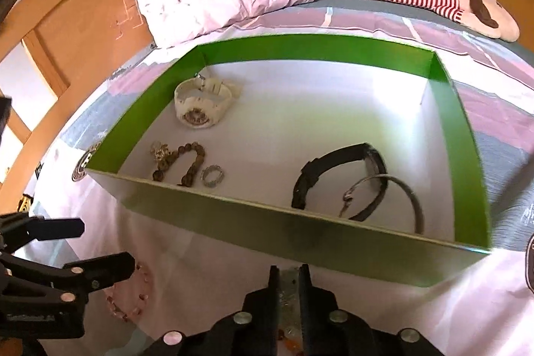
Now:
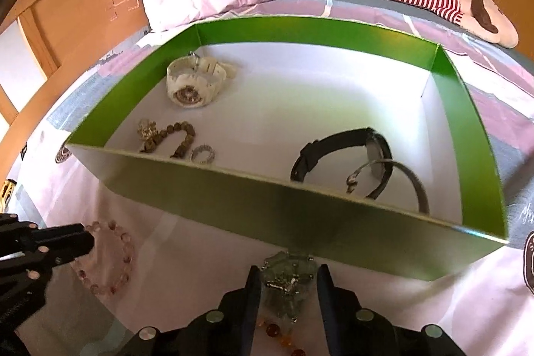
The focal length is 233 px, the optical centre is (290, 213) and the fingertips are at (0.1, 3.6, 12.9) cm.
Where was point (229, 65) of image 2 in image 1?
[234, 85]
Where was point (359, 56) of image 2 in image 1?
[358, 68]
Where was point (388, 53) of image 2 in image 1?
[386, 64]
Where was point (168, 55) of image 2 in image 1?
[174, 77]
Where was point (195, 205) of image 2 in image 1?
[206, 224]
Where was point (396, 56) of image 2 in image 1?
[394, 66]
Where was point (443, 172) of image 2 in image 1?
[439, 180]
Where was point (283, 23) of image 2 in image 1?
[283, 41]
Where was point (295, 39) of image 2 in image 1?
[296, 56]
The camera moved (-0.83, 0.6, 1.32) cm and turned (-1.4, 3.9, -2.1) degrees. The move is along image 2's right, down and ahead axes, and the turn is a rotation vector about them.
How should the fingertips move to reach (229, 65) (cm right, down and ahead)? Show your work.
Match in image 1: (234, 85)
Lens distortion: too large to triangulate
Depth by eye: about 21.0 cm
Right of the camera: about -6.6 cm
Down from the camera: about -16.1 cm
From the fingertips = (right, down, depth) - fingertips = (-6.6, -16.1, 21.0) - (0.1, 3.6, 12.9) = (-6.7, -19.7, 8.1) cm
Between the fingers? no
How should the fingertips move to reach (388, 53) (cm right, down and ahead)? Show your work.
Match in image 1: (386, 64)
Lens distortion: too large to triangulate
Depth by eye: about 17.7 cm
Right of the camera: about 9.8 cm
Down from the camera: about -16.0 cm
From the fingertips = (right, down, depth) - fingertips = (9.8, -16.0, 17.7) - (0.1, 3.6, 12.9) = (9.7, -19.6, 4.8) cm
Between the fingers? no
